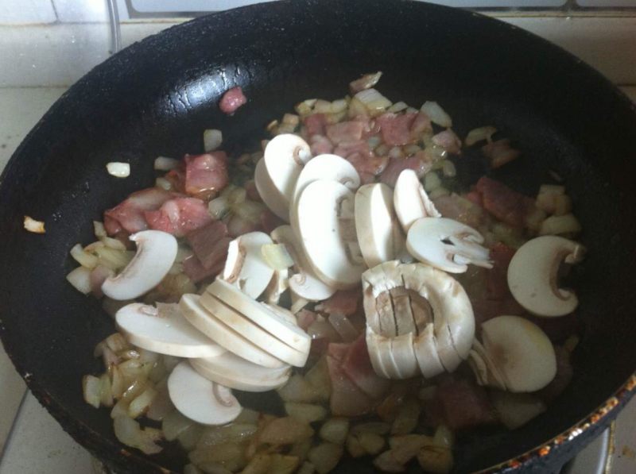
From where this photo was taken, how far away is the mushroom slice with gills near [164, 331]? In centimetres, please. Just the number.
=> 39.5
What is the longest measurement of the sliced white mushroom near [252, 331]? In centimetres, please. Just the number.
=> 4.5
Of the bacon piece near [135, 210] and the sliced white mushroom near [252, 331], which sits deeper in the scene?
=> bacon piece
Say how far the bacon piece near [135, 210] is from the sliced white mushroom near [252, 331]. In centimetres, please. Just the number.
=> 10.6
